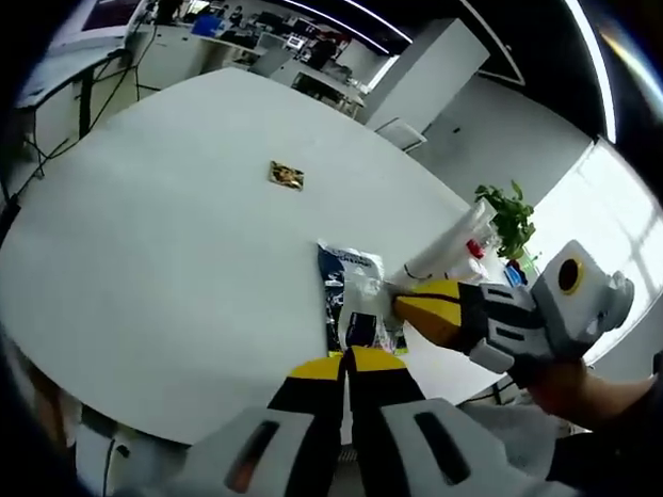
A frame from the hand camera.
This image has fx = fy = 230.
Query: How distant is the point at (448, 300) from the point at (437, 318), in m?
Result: 0.024 meters.
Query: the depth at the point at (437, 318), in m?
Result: 0.127 meters.
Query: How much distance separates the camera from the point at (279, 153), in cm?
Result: 40.7 centimeters.
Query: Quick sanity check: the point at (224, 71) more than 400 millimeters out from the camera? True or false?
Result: True.
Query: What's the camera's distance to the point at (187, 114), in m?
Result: 0.326 meters.
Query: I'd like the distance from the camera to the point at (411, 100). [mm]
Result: 2288 millimeters.
